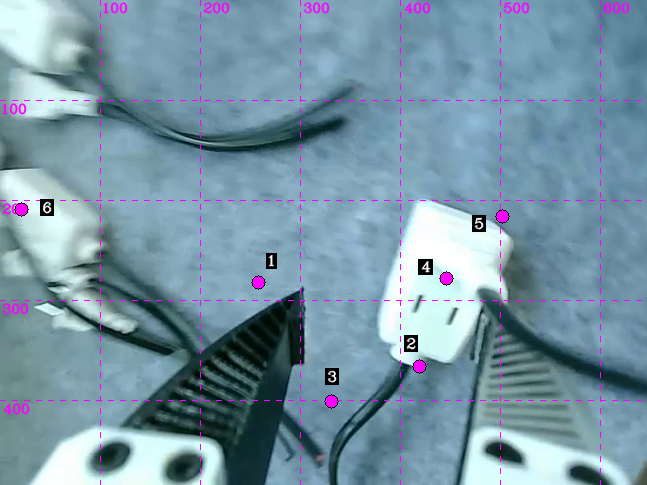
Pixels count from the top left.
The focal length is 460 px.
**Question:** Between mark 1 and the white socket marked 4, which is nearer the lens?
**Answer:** the white socket marked 4

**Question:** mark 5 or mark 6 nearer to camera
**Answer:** mark 5

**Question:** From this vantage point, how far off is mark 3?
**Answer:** 195 mm

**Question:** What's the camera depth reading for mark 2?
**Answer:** 177 mm

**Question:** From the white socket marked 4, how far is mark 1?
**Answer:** 83 mm

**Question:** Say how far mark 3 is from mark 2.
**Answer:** 43 mm

